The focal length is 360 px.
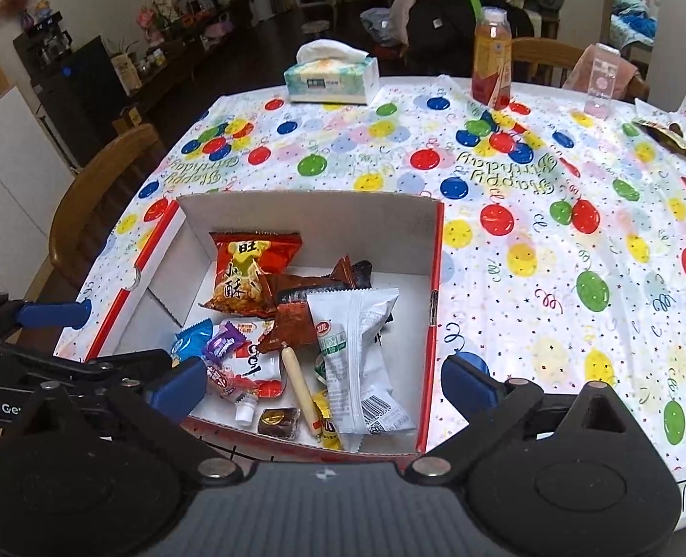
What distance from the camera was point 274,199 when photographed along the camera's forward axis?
0.344 meters

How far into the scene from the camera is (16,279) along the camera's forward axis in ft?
4.426

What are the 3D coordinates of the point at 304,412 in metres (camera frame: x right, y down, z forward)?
(-0.032, 0.114, 0.296)

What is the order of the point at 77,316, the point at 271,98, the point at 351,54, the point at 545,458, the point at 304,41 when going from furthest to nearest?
1. the point at 304,41
2. the point at 271,98
3. the point at 351,54
4. the point at 77,316
5. the point at 545,458

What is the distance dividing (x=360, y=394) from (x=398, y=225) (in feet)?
0.536

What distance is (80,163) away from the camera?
201.6 centimetres

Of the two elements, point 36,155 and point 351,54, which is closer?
point 351,54

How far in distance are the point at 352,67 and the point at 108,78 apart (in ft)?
7.230

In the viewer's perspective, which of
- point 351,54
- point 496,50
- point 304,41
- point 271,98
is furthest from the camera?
point 304,41

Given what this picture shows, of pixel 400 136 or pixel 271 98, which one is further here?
pixel 271 98

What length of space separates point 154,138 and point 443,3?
164.7 cm

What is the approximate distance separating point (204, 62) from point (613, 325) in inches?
152.41

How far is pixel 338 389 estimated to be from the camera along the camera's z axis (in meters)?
0.261

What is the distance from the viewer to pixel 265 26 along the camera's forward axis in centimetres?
355.3

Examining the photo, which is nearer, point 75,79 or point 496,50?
point 496,50

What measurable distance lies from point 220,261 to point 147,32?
3.353m

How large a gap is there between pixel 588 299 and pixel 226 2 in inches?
176.54

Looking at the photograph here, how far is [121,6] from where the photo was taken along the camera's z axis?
6.495 ft

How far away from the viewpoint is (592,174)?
437 millimetres

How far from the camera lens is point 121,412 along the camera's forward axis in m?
0.068

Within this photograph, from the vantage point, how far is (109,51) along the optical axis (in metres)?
2.030

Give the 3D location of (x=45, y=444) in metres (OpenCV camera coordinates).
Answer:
(-0.057, 0.033, 0.048)

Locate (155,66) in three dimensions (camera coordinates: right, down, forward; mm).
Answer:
(-1520, -1746, 2345)
